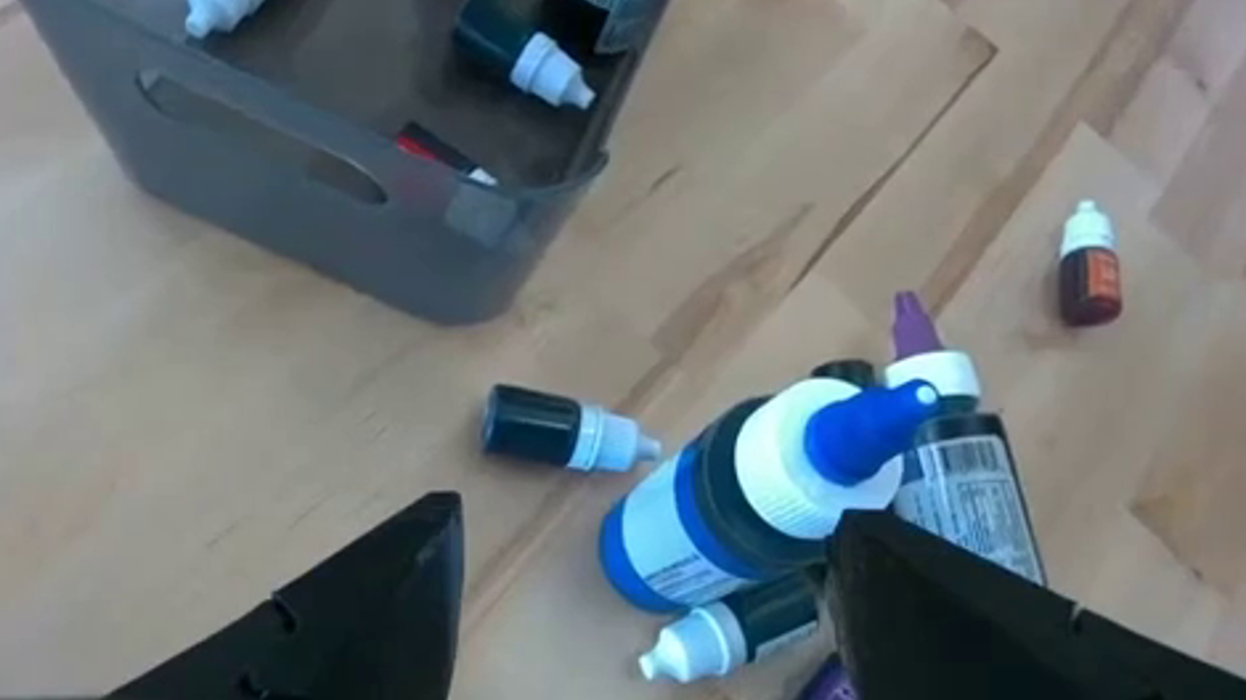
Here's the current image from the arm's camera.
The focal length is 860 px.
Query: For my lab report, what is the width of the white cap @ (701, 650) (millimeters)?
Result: The white cap @ (701, 650) is roughly 16 mm across.
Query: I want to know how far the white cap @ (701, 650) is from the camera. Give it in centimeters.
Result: The white cap @ (701, 650) is at a depth of 22.2 cm.
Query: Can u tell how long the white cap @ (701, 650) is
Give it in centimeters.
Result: The longest measurement of the white cap @ (701, 650) is around 2.8 cm.
